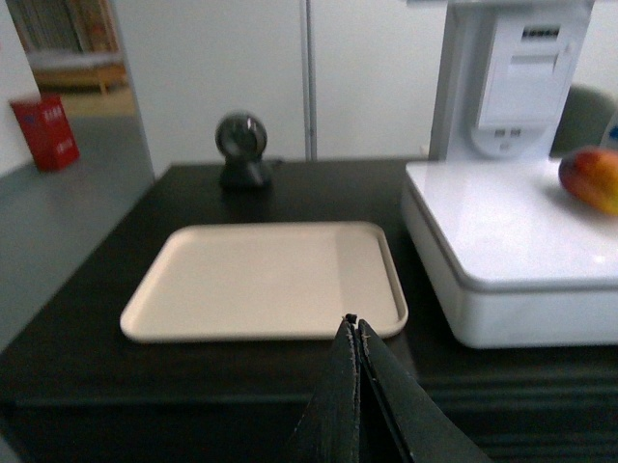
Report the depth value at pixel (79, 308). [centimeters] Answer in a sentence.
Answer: The camera sees pixel (79, 308) at a depth of 44.5 cm.
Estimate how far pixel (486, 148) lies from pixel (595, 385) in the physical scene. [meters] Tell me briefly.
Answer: Straight-line distance, pixel (595, 385) to pixel (486, 148): 0.386 m.
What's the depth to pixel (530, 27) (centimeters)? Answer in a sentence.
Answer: Along the camera's viewing axis, pixel (530, 27) is 50.8 cm out.
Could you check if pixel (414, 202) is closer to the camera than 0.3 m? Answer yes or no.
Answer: no
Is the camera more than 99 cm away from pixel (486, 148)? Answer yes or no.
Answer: no
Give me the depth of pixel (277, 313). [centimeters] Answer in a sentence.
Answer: Measured from the camera, pixel (277, 313) is 42.4 cm away.
